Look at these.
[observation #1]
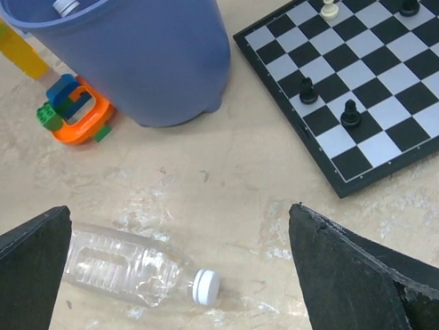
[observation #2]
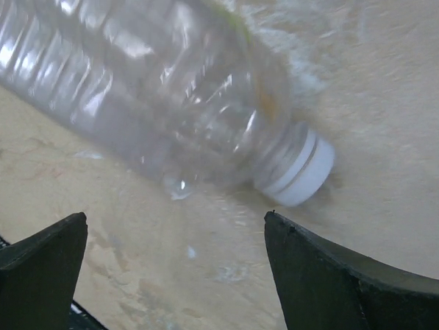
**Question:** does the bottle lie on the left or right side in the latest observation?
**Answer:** Left

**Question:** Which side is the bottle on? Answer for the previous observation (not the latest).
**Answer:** Left

